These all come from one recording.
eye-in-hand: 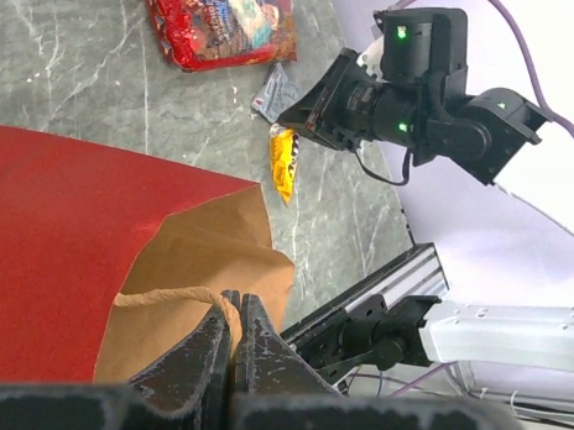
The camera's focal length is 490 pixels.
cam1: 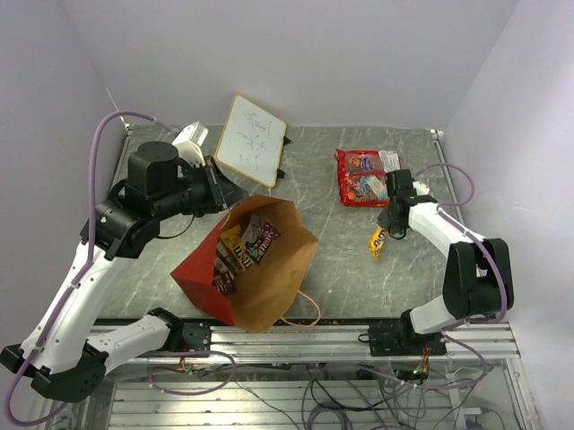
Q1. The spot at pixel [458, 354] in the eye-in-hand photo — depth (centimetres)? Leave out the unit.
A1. 54.9

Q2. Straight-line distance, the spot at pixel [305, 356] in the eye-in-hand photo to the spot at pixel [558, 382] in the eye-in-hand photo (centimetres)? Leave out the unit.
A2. 46.1

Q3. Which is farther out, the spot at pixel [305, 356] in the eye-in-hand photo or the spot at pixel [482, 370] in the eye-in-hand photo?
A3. spot at pixel [482, 370] in the eye-in-hand photo

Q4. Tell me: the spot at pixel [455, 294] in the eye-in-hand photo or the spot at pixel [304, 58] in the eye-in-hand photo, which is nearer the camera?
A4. spot at pixel [304, 58] in the eye-in-hand photo

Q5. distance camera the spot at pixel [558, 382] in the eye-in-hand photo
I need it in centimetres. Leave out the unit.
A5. 79.6

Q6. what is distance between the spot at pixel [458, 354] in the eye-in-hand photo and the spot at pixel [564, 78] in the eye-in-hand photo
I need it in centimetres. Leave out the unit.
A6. 41.3

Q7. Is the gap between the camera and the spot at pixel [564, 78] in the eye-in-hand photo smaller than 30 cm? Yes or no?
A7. No

